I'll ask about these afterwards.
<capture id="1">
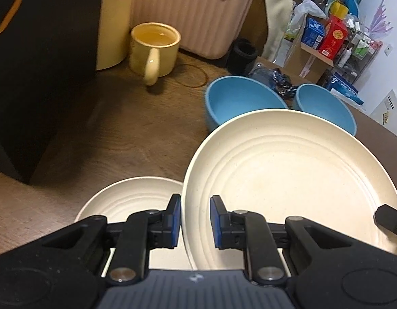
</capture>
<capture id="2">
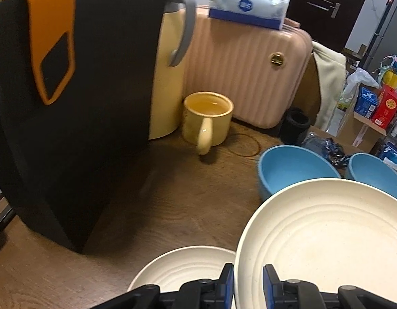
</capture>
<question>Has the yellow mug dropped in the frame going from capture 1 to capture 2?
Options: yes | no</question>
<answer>yes</answer>
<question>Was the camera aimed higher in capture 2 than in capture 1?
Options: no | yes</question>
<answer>yes</answer>
